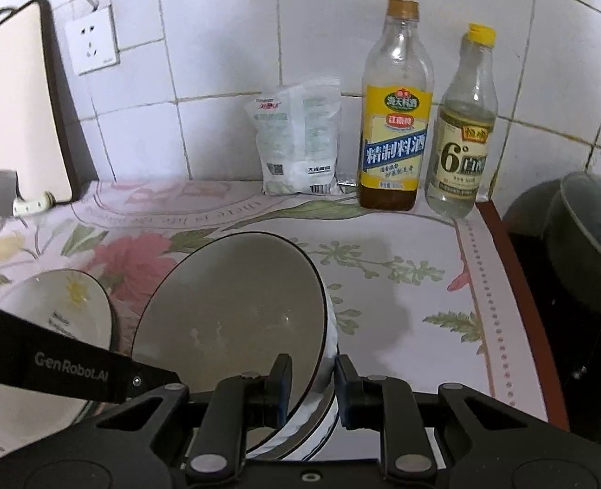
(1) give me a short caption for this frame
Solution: Gripper holding a bowl on a kitchen counter
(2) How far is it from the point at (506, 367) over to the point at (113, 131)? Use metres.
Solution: 0.613 metres
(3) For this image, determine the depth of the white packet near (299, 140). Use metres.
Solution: 0.421 metres
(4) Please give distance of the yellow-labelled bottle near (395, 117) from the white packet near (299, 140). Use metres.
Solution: 0.123 metres
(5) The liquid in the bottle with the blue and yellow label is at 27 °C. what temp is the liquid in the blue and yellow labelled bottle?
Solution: 27 °C
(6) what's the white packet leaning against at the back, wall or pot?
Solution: wall
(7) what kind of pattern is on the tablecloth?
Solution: flowers and leaves
